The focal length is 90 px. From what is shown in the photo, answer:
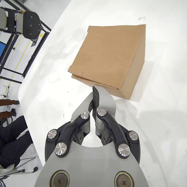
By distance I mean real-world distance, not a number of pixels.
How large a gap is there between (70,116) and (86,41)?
0.18 m

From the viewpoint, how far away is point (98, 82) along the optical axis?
0.320ft

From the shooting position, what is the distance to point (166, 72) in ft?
0.44

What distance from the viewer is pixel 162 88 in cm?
13.3

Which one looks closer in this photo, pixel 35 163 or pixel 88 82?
pixel 88 82

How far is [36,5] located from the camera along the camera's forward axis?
2.47m

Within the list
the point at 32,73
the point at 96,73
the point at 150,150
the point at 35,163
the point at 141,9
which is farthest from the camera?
the point at 35,163

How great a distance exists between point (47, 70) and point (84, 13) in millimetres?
254

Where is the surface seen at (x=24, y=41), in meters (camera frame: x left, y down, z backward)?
(1.868, -1.401, -2.158)

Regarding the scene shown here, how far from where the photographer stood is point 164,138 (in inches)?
4.73

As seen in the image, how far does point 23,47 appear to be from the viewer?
2089mm

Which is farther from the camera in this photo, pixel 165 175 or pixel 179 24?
pixel 179 24

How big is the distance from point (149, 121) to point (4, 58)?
49.80 inches

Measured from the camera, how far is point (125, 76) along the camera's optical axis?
9.7 centimetres

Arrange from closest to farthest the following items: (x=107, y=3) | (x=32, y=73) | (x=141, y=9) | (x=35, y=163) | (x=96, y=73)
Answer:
(x=96, y=73) < (x=141, y=9) < (x=107, y=3) < (x=32, y=73) < (x=35, y=163)

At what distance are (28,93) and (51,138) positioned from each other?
1.257 ft

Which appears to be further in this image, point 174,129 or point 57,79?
point 57,79

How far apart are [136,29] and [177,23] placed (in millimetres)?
124

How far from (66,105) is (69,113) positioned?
0.085 ft

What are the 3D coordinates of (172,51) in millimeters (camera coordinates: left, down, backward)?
(-138, -74, -134)

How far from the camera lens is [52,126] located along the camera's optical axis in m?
0.25

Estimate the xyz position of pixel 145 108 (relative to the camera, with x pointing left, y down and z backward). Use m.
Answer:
(-0.087, 0.026, -0.141)

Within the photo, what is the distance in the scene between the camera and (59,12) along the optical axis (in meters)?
1.65
